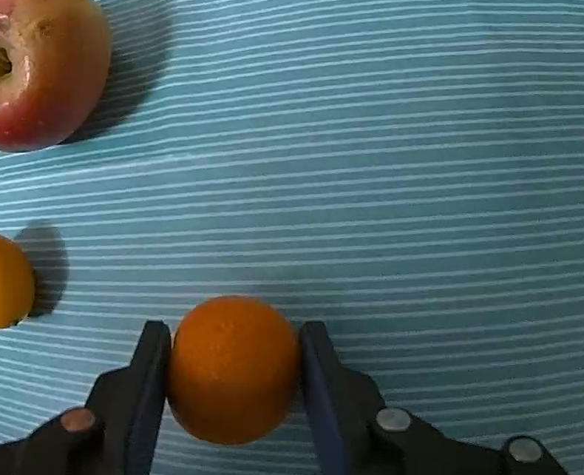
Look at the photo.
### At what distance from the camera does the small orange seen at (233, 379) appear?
9.7 cm

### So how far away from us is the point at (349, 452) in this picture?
7.2 cm

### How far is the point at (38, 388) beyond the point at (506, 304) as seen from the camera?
2.4 cm

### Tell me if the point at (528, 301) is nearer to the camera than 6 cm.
No

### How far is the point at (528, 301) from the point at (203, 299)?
10.1 cm

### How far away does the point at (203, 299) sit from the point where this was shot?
14.1 cm

